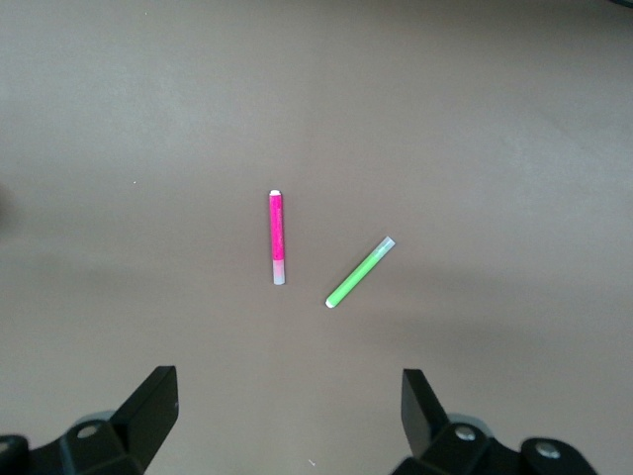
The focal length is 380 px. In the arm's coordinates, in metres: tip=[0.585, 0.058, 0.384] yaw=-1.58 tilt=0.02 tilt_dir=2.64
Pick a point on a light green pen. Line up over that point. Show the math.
Light green pen: at (366, 266)
Where the gripper would land: (311, 244)
Gap right in the picture ≈ 0.077 m
Gap up in the picture ≈ -0.032 m
Picture right, in the arm's axes = (cos(yaw), sin(yaw)) = (cos(-1.58), sin(-1.58)) = (-0.009, -1.000)
Picture up, in the arm's axes = (-sin(yaw), cos(yaw)) = (1.000, -0.009)
Move = gap right · picture right + gap up · picture up = 0.077 · (-0.009, -1.000) + (-0.032) · (1.000, -0.009) = (-0.033, -0.077) m
Goal = tip + move = (0.585, 0.058) + (-0.033, -0.077) = (0.552, -0.019) m
Distance to move = √((-0.033)² + (-0.077)²) = 0.084 m
Lined up before the move (within 0.02 m)? 0.084 ≥ 0.02, so no
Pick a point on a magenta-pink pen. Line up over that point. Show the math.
Magenta-pink pen: at (275, 202)
Where the gripper would land: (311, 244)
Gap right in the picture ≈ -0.049 m
Gap up in the picture ≈ 0.061 m
Picture right, in the arm's axes = (cos(yaw), sin(yaw)) = (cos(-1.58), sin(-1.58)) = (-0.009, -1.000)
Picture up, in the arm's axes = (-sin(yaw), cos(yaw)) = (1.000, -0.009)
Move = gap right · picture right + gap up · picture up = -0.049 · (-0.009, -1.000) + 0.061 · (1.000, -0.009) = (0.061, 0.048) m
Goal = tip + move = (0.585, 0.058) + (0.061, 0.048) = (0.646, 0.106) m
Distance to move = √(0.061² + 0.048²) = 0.078 m
Lined up before the move (within 0.02 m)? 0.078 ≥ 0.02, so no
